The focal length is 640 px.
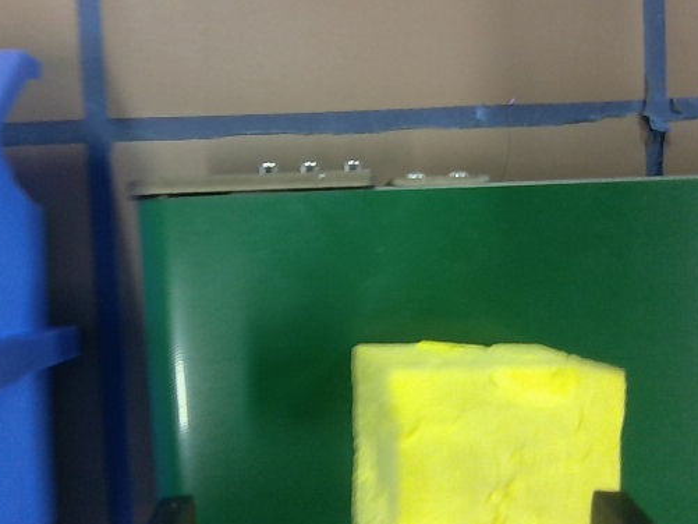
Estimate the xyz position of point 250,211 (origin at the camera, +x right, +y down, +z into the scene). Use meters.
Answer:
(-0.034, -0.018, 0.223)

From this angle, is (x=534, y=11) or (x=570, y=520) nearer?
(x=570, y=520)

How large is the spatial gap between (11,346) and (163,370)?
0.05 metres

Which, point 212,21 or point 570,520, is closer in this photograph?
point 570,520

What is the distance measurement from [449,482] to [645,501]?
0.351ft

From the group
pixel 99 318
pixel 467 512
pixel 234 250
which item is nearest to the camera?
pixel 467 512

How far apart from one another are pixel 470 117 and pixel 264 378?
0.501 feet

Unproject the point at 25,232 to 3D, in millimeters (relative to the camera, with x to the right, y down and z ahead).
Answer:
(-127, -12, 253)

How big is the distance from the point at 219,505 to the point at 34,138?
7.16 inches

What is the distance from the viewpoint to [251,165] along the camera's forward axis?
0.962 feet

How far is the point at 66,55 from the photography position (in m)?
0.29

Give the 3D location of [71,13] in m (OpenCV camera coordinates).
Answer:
(-0.124, -0.111, 0.290)

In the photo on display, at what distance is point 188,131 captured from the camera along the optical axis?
0.29 m

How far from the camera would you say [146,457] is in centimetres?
29.0

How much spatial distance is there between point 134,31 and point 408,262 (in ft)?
0.56

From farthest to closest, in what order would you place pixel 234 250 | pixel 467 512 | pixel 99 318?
pixel 99 318, pixel 234 250, pixel 467 512

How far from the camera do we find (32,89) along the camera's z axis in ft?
0.95

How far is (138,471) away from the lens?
0.29m

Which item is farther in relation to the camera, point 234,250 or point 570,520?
point 234,250

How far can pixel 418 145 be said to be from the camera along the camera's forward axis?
0.29 meters

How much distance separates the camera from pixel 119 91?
0.952 ft

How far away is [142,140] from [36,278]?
7.6cm

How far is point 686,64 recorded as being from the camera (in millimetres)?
298
